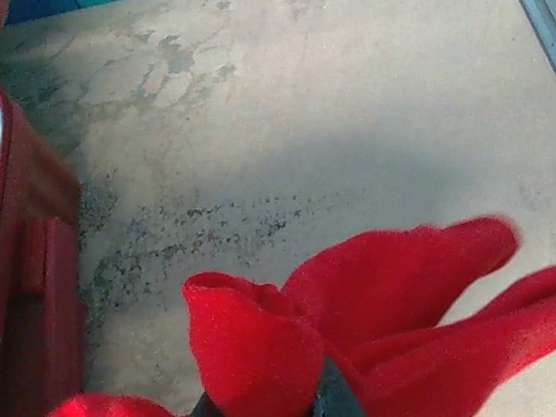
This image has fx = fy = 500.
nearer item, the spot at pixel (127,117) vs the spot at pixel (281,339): The spot at pixel (281,339).
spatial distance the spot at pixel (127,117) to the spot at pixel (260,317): 15.5 in.
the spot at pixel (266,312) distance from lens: 3.0 in.
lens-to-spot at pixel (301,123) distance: 16.2 in.
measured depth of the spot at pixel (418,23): 17.4 in.
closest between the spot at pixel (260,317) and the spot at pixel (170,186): The spot at pixel (260,317).
